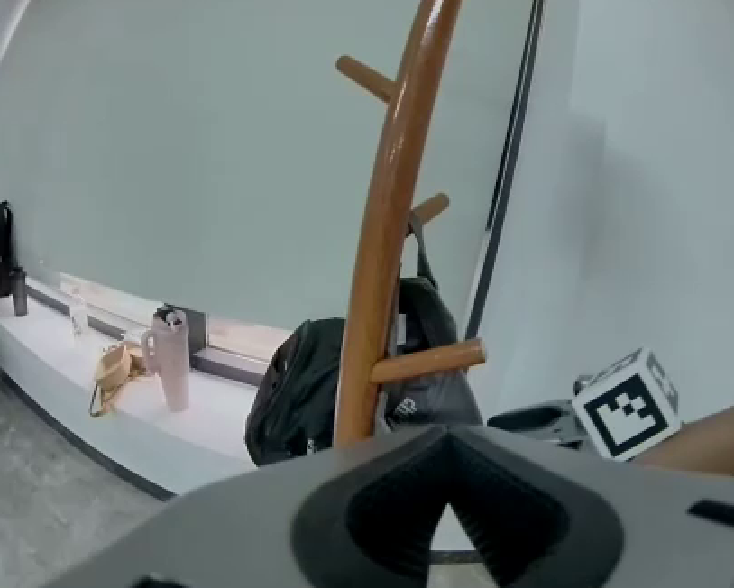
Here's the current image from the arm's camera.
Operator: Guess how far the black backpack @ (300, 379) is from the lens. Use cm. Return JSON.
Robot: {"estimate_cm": 46.3}
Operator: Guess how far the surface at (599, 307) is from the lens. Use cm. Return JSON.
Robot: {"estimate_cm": 39.5}
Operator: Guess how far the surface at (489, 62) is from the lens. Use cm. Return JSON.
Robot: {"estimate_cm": 53.6}
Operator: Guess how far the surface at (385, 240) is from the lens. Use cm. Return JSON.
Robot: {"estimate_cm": 18.0}
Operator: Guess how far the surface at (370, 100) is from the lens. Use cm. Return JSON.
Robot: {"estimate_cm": 60.2}
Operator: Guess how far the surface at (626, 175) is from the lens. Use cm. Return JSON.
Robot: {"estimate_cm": 34.1}
